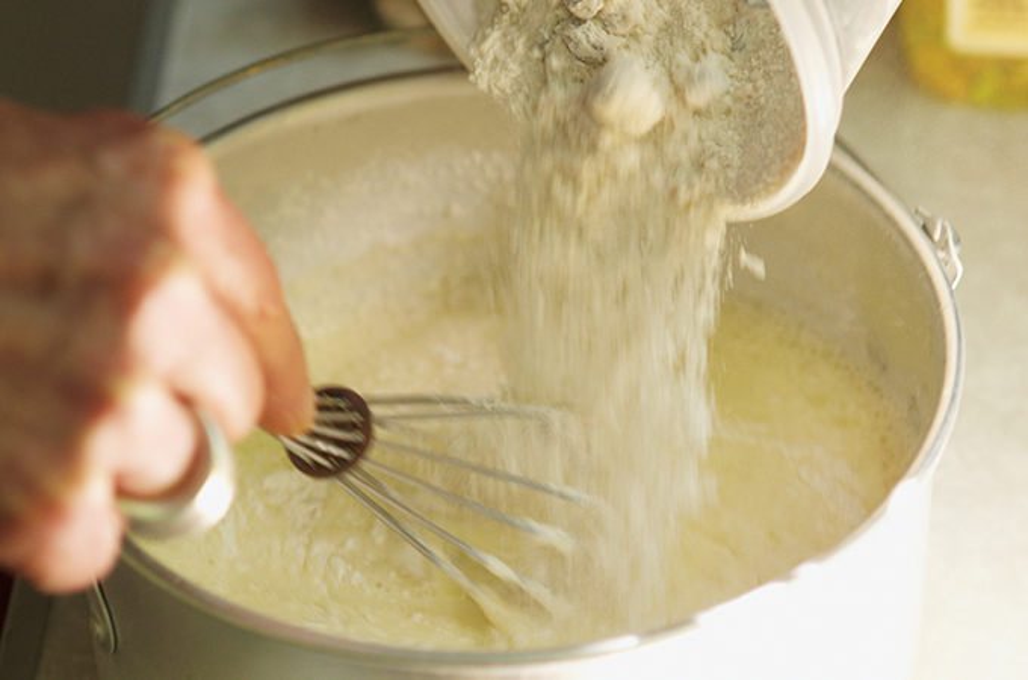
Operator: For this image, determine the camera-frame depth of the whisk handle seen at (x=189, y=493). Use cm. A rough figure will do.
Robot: Around 42cm.
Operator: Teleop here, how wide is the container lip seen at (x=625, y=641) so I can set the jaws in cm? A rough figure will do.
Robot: 22cm, roughly.
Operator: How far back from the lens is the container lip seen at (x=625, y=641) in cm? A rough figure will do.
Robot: I'd estimate 45cm.
